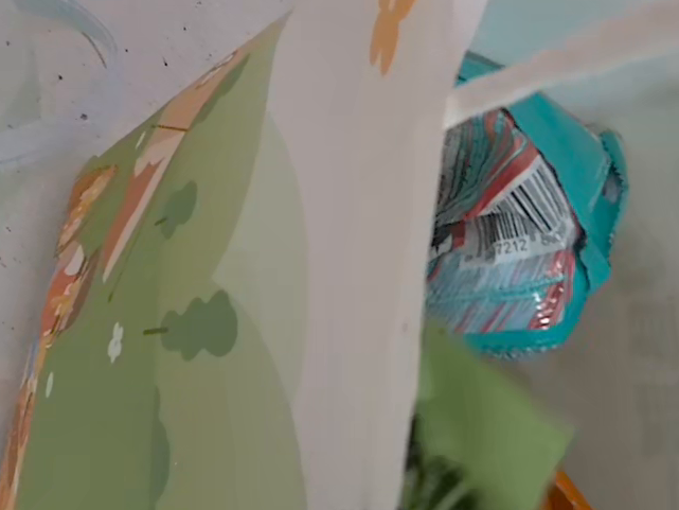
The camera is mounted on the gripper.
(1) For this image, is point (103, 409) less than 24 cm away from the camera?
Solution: yes
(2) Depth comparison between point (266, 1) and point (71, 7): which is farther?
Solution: point (266, 1)
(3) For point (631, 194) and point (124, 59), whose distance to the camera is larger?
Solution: point (124, 59)
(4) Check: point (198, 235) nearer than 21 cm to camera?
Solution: yes
